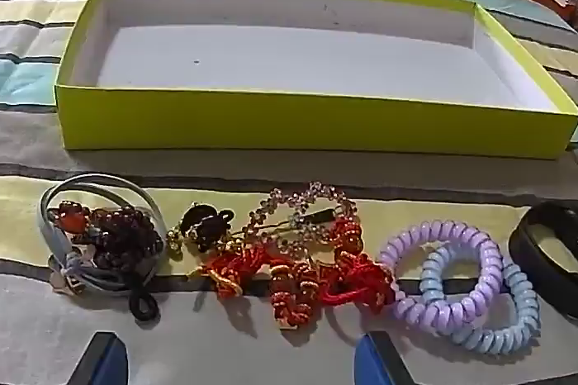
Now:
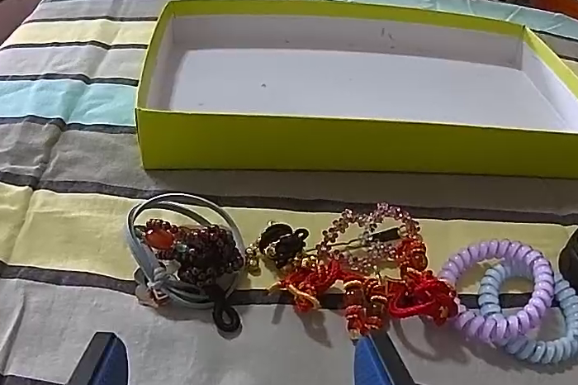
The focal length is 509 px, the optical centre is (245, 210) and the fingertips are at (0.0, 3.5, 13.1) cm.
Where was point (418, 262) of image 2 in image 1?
[352, 245]
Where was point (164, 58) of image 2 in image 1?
[95, 35]
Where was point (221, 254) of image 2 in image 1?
[136, 238]
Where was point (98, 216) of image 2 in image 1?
[16, 199]
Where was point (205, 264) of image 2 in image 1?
[120, 248]
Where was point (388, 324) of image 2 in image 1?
[319, 312]
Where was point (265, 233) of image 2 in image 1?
[187, 215]
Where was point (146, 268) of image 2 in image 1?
[59, 253]
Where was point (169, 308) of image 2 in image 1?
[85, 296]
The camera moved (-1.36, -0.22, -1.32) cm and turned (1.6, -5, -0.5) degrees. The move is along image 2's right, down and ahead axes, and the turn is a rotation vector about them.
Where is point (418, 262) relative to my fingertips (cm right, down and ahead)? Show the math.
Match in image 1: (352, 245)
Lens distortion: too large to triangulate
Depth by eye ~ 19.8 cm
Right of the camera ~ 7.1 cm
Down from the camera ~ 2.1 cm
From the fingertips = (right, down, depth) - fingertips = (7.1, 2.1, 19.8) - (0.0, 3.5, 13.1) = (7.1, -1.4, 6.7) cm
Between the fingers? no
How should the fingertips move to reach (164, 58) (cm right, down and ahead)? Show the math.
Match in image 1: (95, 35)
Lens distortion: too large to triangulate
Depth by eye ~ 31.7 cm
Right of the camera ~ -5.2 cm
Down from the camera ~ -9.9 cm
From the fingertips = (right, down, depth) - fingertips = (-5.2, -9.9, 31.7) - (0.0, 3.5, 13.1) = (-5.2, -13.4, 18.6) cm
Between the fingers? no
